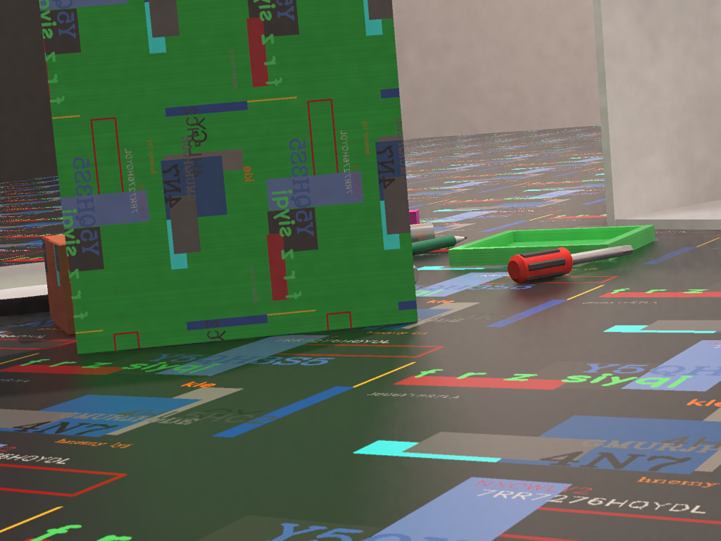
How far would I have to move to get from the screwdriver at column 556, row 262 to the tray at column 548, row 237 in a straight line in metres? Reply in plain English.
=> Roughly 0.213 metres.
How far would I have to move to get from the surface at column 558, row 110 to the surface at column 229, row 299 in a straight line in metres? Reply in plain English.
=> Roughly 3.919 metres.
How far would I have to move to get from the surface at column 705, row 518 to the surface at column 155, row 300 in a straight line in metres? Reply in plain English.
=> Roughly 0.436 metres.
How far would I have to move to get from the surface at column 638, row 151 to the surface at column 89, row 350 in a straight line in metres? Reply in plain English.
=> Roughly 0.615 metres.
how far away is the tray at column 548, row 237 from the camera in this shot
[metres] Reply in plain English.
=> It's about 1.123 metres away.
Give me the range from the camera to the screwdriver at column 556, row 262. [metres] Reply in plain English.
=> The screwdriver at column 556, row 262 sits about 0.913 metres away.
